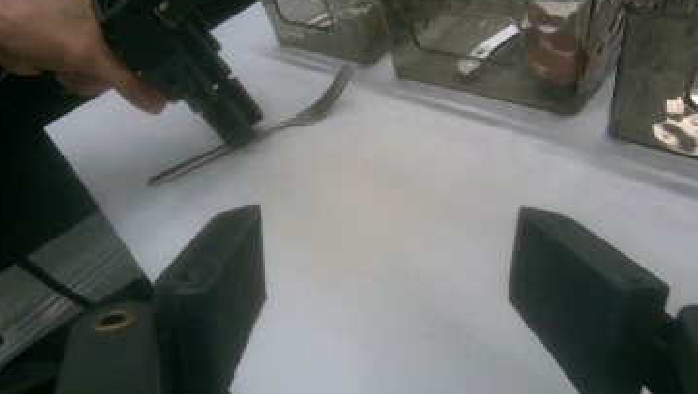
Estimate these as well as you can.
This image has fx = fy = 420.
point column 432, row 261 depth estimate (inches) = 9
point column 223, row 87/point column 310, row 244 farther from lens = point column 223, row 87
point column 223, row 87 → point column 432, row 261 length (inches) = 9
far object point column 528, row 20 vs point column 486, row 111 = point column 486, row 111
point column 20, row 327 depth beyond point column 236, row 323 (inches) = 45
